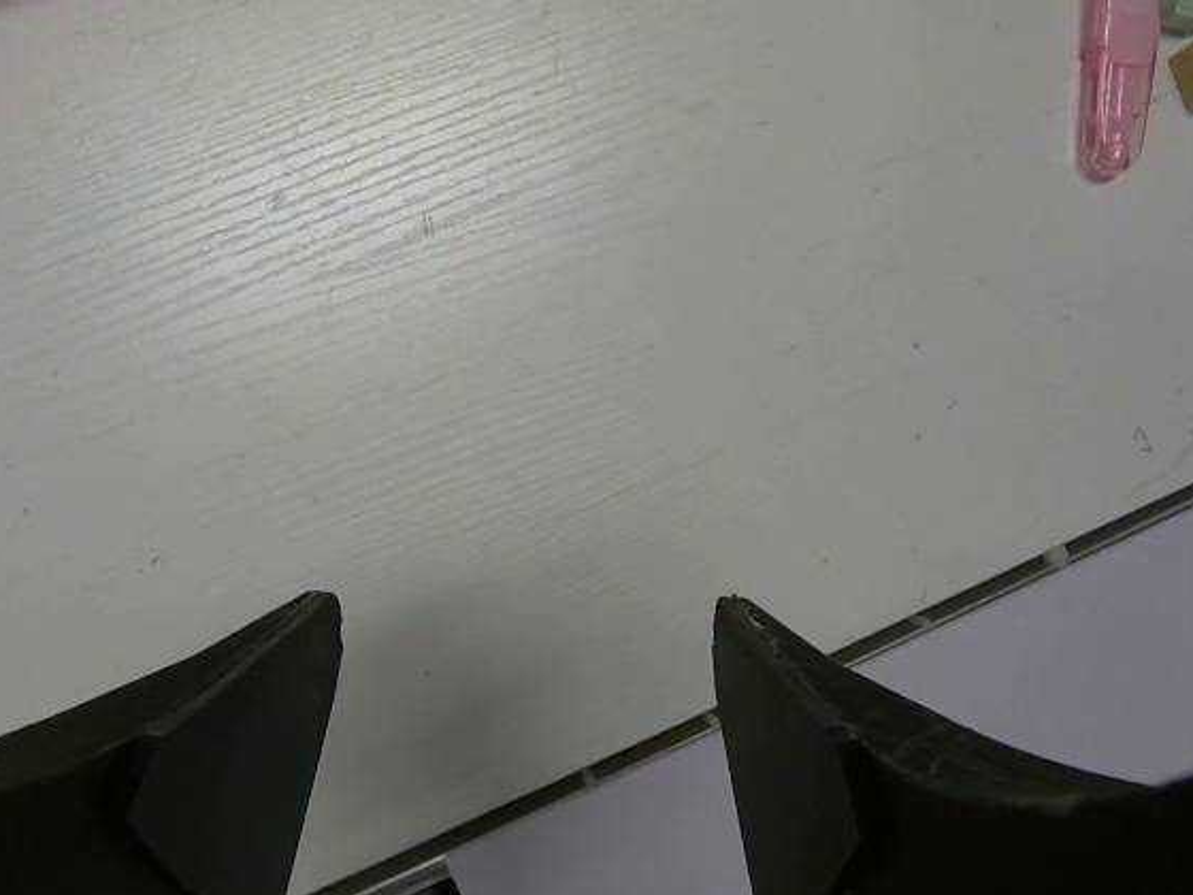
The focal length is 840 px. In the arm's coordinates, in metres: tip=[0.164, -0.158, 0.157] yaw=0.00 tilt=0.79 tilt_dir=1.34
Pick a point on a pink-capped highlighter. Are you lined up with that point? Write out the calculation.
Pink-capped highlighter: at (1106, 58)
Going straight down, the gripper lands at: (444, 517)
Gap right in the picture ≈ 0.242 m
Gap up in the picture ≈ 0.167 m
Picture right, in the arm's axes = (cos(yaw), sin(yaw)) = (cos(0.00), sin(0.00)) = (1.000, 0.000)
Picture up, in the arm's axes = (-sin(yaw), cos(yaw)) = (0.000, 1.000)
Move = gap right · picture right + gap up · picture up = 0.242 · (1.000, 0.000) + 0.167 · (0.000, 1.000) = (0.242, 0.167) m
Target = tip + move = (0.164, -0.158) + (0.242, 0.167) = (0.406, 0.009) m
Distance to move = √(0.242² + 0.167²) = 0.294 m
Lined up (within 0.02 m)? 0.294 ≥ 0.02, so no
